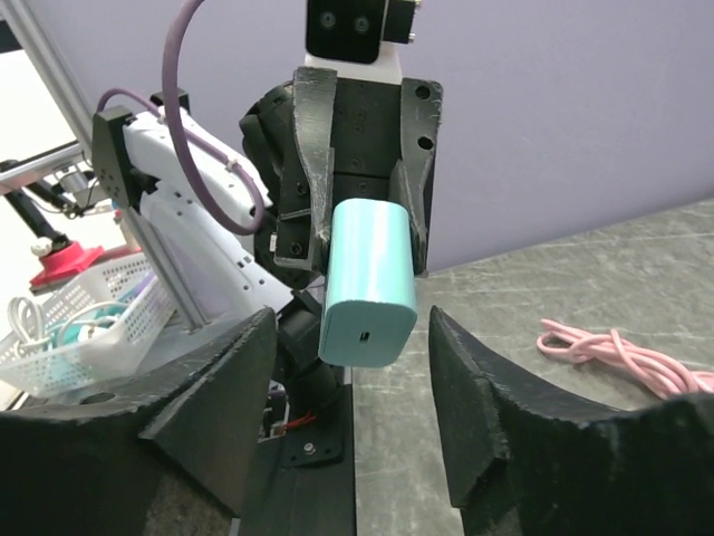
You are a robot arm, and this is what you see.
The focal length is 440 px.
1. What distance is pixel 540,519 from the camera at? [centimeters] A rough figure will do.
6 cm.
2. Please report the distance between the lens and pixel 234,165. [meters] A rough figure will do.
0.39 m.
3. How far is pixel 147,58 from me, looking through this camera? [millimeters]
616 mm.
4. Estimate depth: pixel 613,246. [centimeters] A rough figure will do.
68 cm.
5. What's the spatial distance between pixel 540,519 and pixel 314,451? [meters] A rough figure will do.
0.47 m.
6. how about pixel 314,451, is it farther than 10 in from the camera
Yes.
